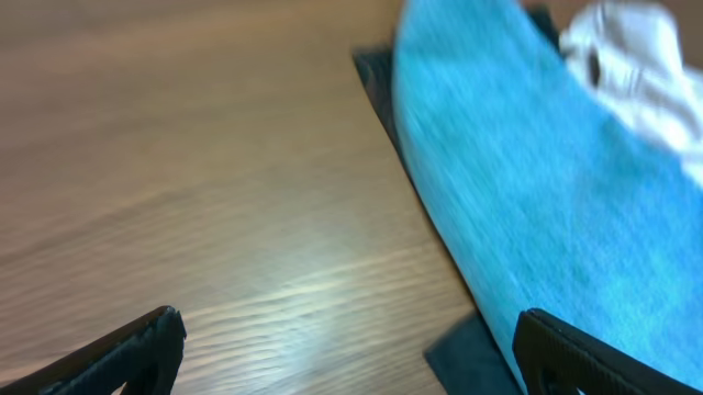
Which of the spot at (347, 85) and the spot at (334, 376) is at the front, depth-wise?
Going with the spot at (334, 376).

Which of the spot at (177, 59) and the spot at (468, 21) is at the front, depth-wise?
Going with the spot at (468, 21).

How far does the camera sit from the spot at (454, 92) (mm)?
Roughly 316 mm.

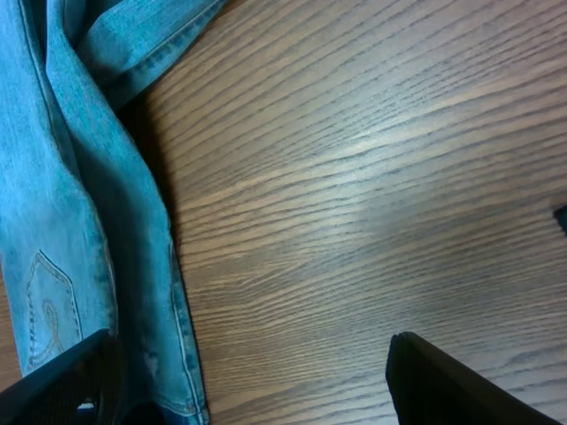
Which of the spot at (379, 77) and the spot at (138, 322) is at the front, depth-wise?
Going with the spot at (379, 77).

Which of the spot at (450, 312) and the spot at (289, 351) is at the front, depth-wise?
Going with the spot at (450, 312).

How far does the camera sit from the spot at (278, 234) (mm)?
Roughly 290 mm.

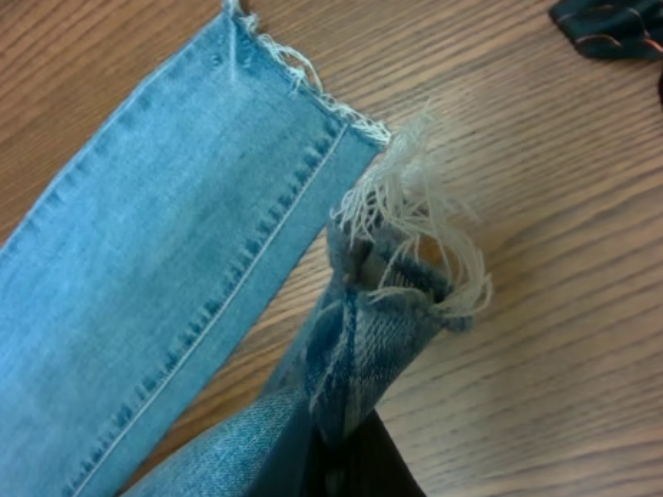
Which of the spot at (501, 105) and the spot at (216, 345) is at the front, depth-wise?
Going with the spot at (501, 105).

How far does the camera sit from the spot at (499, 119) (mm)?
Roughly 233 mm.

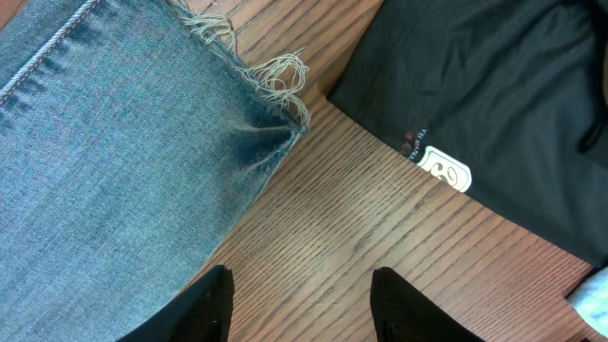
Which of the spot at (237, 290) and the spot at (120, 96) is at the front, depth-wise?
Going with the spot at (120, 96).

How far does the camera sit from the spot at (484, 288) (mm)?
Roughly 214 mm.

